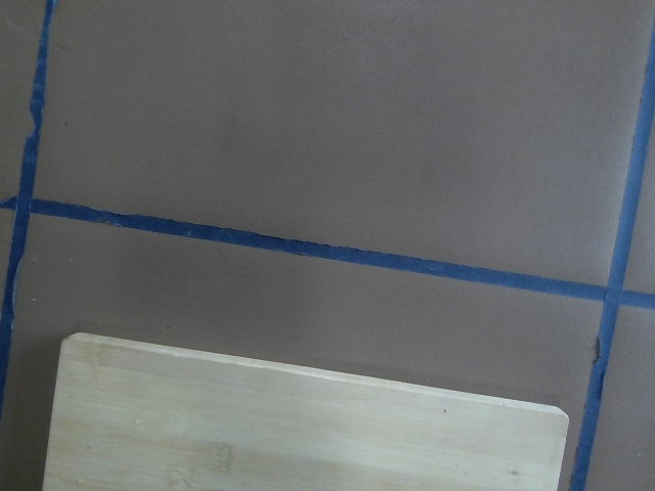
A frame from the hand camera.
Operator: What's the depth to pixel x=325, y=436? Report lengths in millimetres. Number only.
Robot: 309
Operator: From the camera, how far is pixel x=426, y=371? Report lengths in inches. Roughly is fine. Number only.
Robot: 13
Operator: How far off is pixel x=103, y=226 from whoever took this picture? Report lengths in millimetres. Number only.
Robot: 320
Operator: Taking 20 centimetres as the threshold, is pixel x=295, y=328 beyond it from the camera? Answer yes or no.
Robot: yes
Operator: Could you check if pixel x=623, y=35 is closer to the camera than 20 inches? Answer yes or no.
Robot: yes
